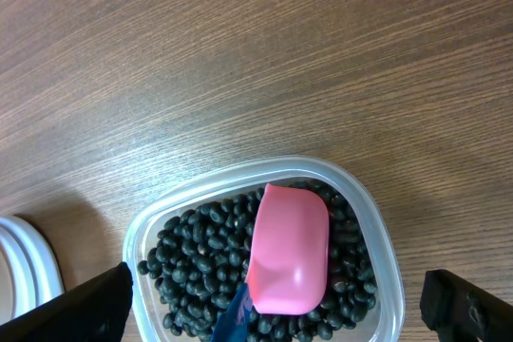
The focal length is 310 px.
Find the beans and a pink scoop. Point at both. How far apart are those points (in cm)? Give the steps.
Beans: at (185, 255), depth ≈ 19.8 cm
Pink scoop: at (287, 248), depth ≈ 15.8 cm
Difference in the image plane ≈ 6.6 cm
Depth difference = 19.8 − 15.8 = 4.0 cm
Straight-line distance = √(difference in the image plane² + depth difference²) = √(6.6² + 4.0²) = 7.7 cm
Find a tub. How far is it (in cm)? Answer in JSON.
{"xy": [388, 261], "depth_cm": 14.5}
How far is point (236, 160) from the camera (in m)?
0.249
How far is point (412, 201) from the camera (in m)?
0.205
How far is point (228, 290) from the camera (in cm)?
18.6
